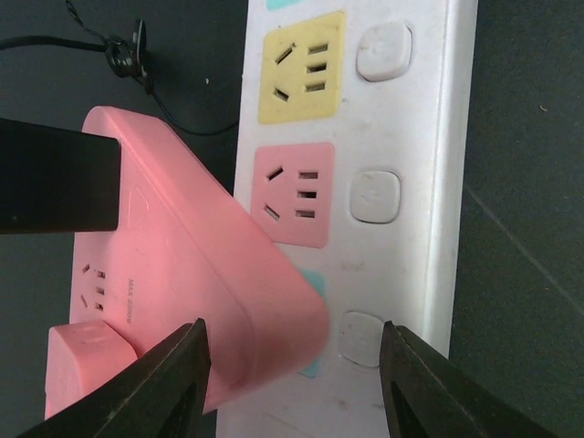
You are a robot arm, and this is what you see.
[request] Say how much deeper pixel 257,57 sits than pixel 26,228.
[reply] 3cm
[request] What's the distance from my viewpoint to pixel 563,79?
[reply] 11cm
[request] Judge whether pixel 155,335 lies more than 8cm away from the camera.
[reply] Yes
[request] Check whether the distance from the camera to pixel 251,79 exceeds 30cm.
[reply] No
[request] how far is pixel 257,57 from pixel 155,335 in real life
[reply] 10cm
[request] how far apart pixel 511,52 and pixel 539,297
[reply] 8cm
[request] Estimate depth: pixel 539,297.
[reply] 11cm
